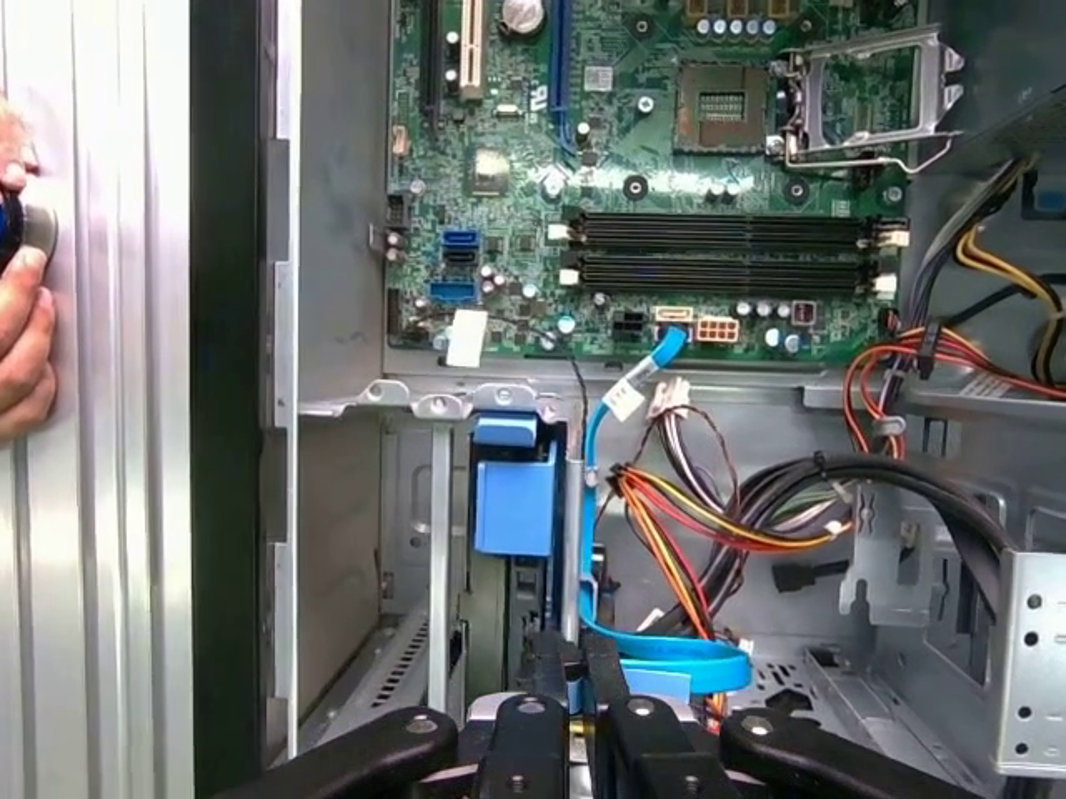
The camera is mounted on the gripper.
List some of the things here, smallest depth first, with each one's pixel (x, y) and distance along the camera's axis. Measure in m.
- blue plastic drive bracket: [640, 681], 0.155 m
- blue plastic drive bracket: [513, 500], 0.184 m
- black cable bundle: [978, 538], 0.225 m
- black cable bundle: [1001, 187], 0.284 m
- metal computer case: [900, 676], 0.297 m
- metal CPU socket bracket: [803, 133], 0.301 m
- black RAM slot: [625, 232], 0.308 m
- black RAM slot: [615, 273], 0.309 m
- black RAM slot: [433, 75], 0.311 m
- green motherboard: [592, 178], 0.313 m

